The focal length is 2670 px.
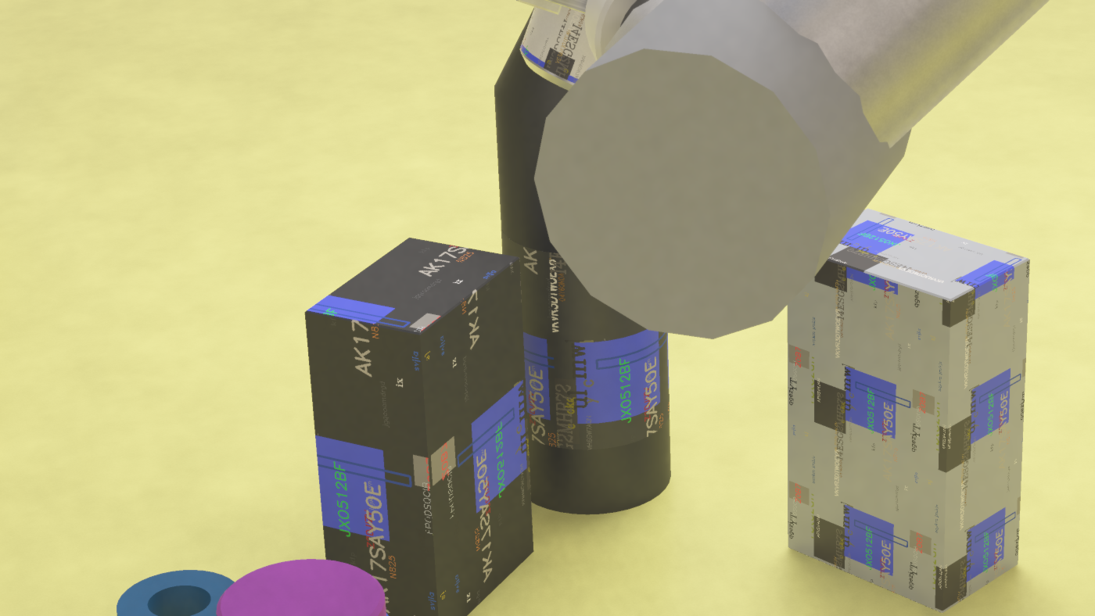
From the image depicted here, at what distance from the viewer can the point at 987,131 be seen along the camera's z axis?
195.1cm

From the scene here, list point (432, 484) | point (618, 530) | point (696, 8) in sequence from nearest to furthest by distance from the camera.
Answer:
point (696, 8), point (432, 484), point (618, 530)

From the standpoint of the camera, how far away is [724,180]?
0.89 metres

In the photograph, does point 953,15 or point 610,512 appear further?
point 610,512

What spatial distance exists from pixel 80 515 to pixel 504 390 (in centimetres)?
27.4

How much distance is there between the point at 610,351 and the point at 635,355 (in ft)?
0.05

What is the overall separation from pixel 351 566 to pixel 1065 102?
970 millimetres

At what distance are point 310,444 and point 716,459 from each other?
0.771 feet

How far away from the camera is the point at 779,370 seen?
1.61 meters

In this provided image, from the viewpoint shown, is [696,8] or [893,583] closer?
[696,8]

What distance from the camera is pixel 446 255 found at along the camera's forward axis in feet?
4.44

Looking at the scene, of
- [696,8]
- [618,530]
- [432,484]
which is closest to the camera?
[696,8]

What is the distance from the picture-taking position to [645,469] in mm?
1457

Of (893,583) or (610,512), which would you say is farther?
(610,512)

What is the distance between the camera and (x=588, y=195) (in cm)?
90.9

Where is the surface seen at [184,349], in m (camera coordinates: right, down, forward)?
(-0.227, 0.026, 1.667)

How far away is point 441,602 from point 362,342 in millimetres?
143

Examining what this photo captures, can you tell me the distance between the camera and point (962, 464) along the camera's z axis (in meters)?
1.32

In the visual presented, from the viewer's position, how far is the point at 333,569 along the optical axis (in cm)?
119.6

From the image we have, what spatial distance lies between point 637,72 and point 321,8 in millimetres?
1416

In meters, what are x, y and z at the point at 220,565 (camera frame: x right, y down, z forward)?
(-0.174, 0.137, 1.422)

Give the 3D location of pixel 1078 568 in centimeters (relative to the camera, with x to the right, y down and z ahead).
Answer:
(27.5, 13.5, 138.4)

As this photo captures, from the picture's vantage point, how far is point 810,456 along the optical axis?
1.38 meters
